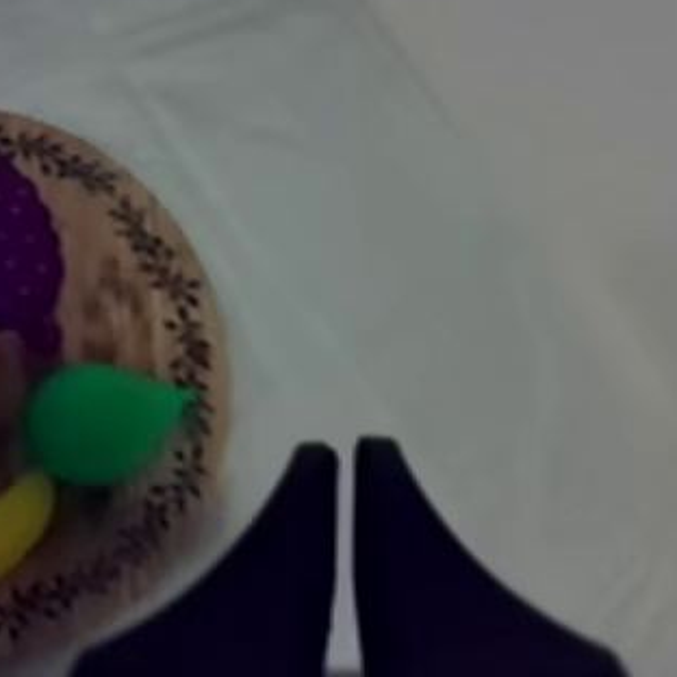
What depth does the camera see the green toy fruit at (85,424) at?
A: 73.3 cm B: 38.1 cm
B: 38.1 cm
